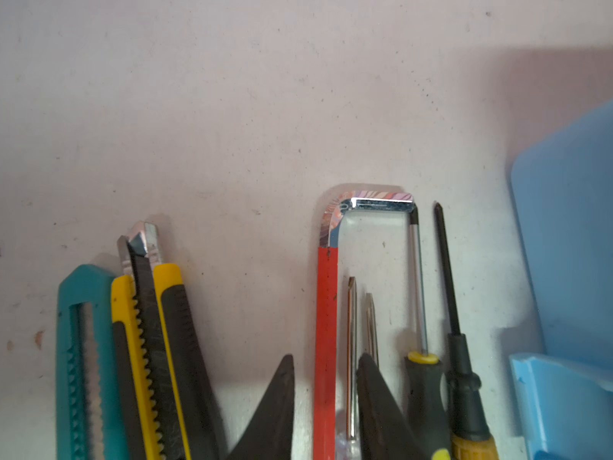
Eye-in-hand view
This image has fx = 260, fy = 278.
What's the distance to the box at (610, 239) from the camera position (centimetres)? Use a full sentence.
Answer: From the viewpoint of this photo, the box at (610, 239) is 9.3 centimetres away.
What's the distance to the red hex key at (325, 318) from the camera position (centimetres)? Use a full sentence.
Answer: From the viewpoint of this photo, the red hex key at (325, 318) is 12.9 centimetres away.
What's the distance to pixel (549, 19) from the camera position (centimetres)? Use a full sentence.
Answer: From the viewpoint of this photo, pixel (549, 19) is 16.1 centimetres away.
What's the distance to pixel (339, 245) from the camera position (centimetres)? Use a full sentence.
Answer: From the viewpoint of this photo, pixel (339, 245) is 14.0 centimetres away.
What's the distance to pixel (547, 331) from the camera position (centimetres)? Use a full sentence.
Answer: From the viewpoint of this photo, pixel (547, 331) is 12.8 centimetres away.
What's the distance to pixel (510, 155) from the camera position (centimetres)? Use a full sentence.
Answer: From the viewpoint of this photo, pixel (510, 155) is 14.8 centimetres away.
